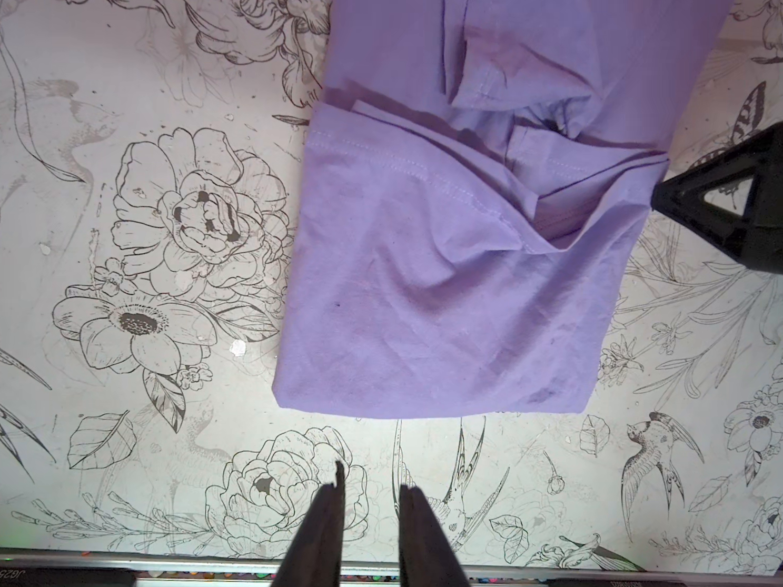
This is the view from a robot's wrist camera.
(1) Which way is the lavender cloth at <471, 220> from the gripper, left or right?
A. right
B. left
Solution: A. right
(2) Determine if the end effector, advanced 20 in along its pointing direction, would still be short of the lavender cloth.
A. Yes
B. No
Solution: B. No
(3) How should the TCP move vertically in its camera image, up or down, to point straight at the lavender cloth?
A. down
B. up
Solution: B. up
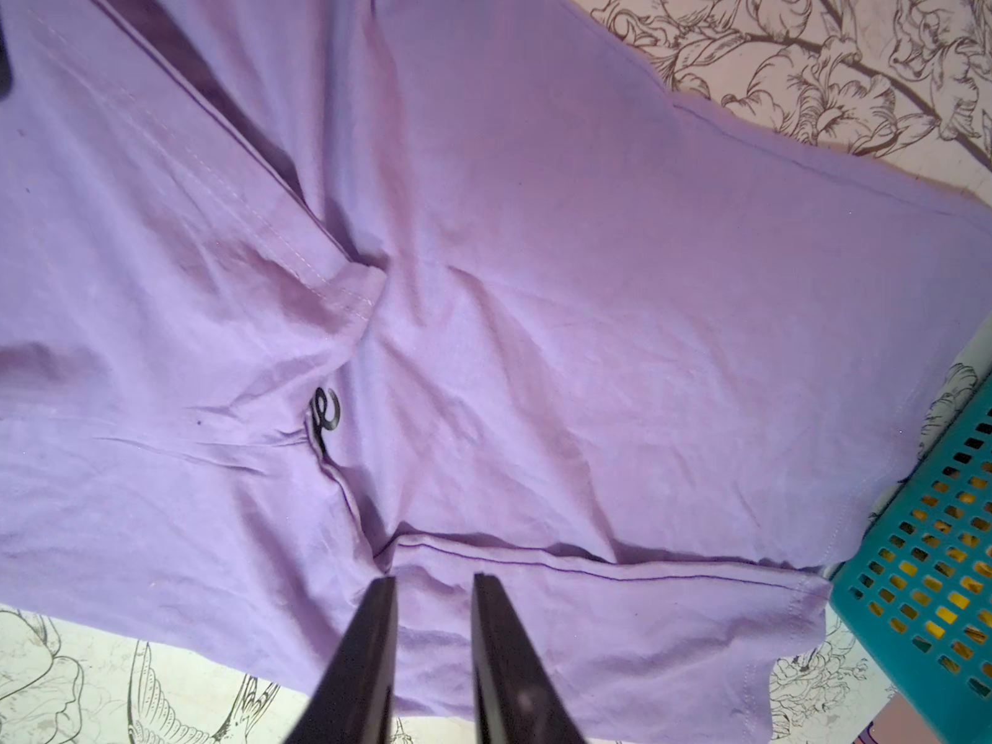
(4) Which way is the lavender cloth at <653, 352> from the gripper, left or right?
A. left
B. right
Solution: B. right
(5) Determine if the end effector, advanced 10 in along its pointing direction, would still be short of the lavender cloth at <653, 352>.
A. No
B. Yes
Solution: A. No
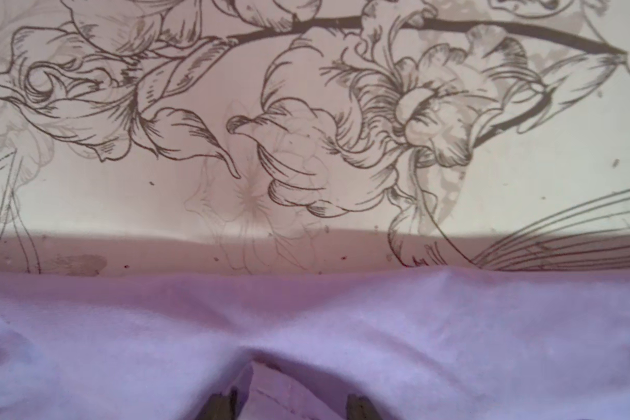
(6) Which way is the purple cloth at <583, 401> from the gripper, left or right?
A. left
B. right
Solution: B. right
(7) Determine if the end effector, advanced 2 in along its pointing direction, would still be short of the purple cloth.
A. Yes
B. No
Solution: B. No
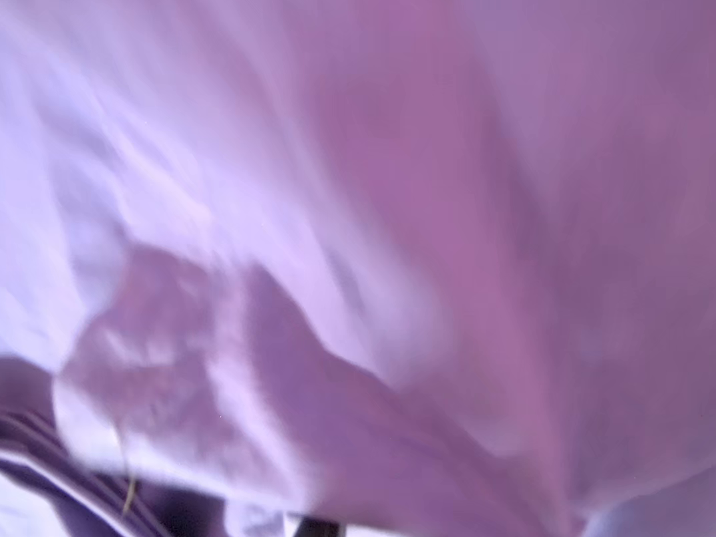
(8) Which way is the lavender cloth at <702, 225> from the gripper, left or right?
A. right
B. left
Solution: A. right
